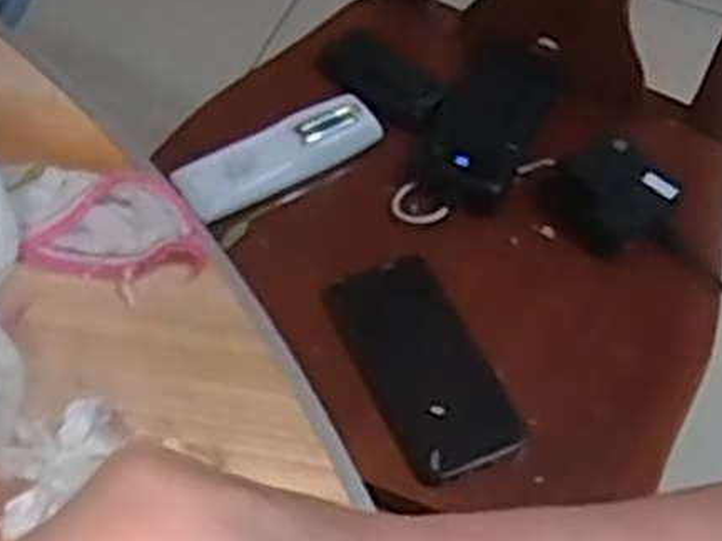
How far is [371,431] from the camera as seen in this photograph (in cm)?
73.2

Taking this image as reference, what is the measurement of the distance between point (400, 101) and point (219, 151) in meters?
0.147

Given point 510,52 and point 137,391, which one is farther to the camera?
point 510,52

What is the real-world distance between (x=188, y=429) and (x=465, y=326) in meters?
0.391

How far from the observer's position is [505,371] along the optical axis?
764mm

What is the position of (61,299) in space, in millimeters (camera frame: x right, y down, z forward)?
(-113, 11, 431)

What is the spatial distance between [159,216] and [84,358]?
6.4 centimetres

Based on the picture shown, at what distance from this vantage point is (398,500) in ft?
2.305

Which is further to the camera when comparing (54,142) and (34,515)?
(54,142)

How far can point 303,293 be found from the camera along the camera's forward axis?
77.9 centimetres

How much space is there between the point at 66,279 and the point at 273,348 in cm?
8.4

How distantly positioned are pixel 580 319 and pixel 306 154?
0.764 feet

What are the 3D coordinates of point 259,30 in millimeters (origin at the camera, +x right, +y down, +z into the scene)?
(-155, -366, 1745)

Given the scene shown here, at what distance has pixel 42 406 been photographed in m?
0.406

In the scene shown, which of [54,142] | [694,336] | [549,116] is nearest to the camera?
[54,142]

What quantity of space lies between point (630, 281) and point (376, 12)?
1.024 ft

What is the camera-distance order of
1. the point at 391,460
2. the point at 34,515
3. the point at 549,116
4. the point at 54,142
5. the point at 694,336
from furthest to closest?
the point at 549,116
the point at 694,336
the point at 391,460
the point at 54,142
the point at 34,515

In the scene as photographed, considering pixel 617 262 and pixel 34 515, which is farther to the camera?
pixel 617 262

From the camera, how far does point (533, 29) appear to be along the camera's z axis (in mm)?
908

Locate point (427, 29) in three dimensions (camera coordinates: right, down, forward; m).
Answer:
(0.054, -0.197, 0.935)

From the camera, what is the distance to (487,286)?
78.9 centimetres

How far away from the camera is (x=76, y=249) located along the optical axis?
1.435 feet

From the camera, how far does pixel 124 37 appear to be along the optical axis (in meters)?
1.793
